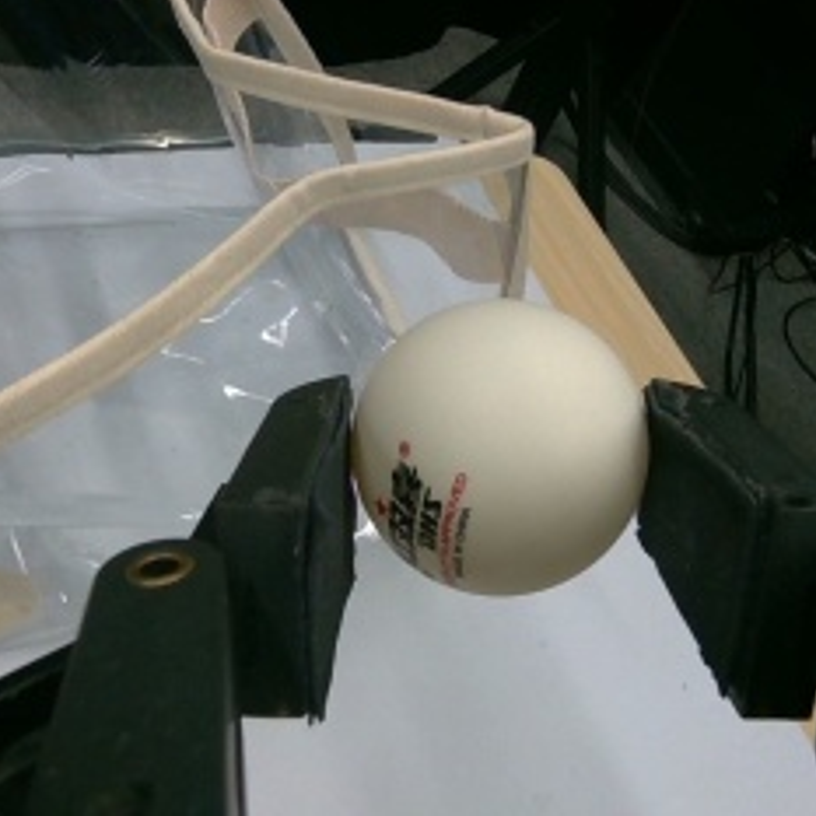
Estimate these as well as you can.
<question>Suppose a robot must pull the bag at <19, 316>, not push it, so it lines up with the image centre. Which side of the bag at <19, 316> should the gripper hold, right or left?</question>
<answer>right</answer>
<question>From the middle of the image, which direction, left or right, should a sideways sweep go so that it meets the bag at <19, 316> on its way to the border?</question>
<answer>left</answer>
